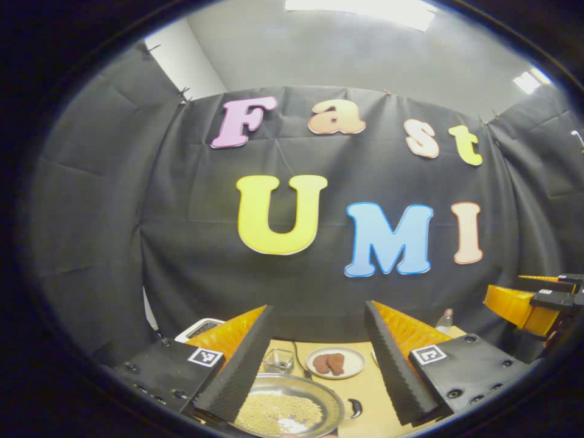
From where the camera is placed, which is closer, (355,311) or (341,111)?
(355,311)

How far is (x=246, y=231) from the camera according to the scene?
0.760 metres

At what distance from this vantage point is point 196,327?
52.6 cm

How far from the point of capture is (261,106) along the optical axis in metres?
0.848

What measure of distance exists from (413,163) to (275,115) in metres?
0.705

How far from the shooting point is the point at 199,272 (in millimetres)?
758

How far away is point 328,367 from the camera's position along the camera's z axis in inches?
19.07

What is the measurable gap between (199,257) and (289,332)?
532 millimetres

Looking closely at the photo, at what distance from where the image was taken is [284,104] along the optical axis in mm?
824

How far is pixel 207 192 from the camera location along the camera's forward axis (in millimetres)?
802

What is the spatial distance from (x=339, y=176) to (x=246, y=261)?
1.783ft

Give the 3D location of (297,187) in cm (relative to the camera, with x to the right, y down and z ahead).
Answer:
(1.9, -14.5, 76.9)

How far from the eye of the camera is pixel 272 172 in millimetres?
797

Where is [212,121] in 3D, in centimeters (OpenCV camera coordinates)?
(-44.3, -58.7, 85.7)

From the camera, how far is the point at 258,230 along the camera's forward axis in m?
0.757

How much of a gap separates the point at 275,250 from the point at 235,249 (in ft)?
0.557

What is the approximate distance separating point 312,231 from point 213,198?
17.77 inches

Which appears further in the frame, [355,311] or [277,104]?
[277,104]

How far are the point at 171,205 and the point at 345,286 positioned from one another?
880 millimetres

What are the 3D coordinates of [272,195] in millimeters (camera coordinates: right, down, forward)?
(-82, -108, 785)

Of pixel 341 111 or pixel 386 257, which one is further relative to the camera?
pixel 341 111
